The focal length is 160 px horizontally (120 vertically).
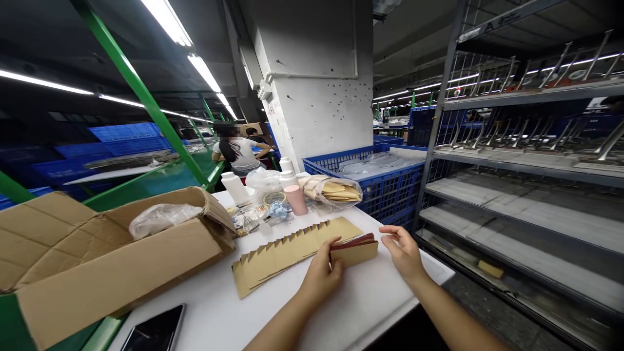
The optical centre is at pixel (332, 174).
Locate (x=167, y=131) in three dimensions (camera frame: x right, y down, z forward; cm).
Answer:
(-92.7, -32.3, 88.0)

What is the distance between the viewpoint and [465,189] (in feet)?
2.636

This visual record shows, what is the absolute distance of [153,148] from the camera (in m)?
2.227

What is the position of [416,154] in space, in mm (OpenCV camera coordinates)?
(604, -194, 1126)

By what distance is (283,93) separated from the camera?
0.919m

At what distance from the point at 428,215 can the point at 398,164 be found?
0.448 metres

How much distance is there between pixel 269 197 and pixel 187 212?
256 mm

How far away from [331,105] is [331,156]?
48.0cm

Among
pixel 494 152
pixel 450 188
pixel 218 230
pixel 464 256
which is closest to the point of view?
pixel 218 230

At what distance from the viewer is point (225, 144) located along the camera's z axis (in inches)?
64.48

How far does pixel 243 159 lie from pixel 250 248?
1492 millimetres

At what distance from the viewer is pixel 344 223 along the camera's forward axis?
50.2cm

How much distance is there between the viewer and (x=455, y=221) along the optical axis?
0.907m

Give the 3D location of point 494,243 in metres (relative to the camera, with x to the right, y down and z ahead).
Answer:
(0.772, 0.430, 0.742)

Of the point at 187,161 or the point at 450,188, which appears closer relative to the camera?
the point at 450,188

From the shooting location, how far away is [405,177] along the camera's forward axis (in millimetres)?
820

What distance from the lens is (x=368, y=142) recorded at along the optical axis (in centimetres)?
132.3

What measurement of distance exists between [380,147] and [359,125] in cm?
37.8

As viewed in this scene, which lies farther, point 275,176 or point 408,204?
point 408,204

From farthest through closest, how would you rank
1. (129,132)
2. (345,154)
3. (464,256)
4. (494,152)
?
(129,132) → (345,154) → (464,256) → (494,152)

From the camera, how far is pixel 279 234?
0.490 metres

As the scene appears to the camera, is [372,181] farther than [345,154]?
No

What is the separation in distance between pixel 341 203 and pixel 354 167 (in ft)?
1.724
